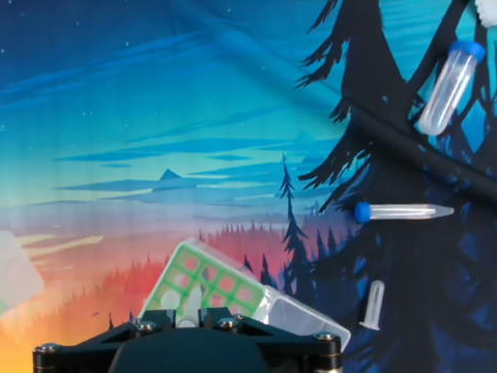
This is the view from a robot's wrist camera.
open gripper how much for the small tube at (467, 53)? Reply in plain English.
A grasp on the small tube at (467, 53) requires a jaw opening of about 2.9 cm.
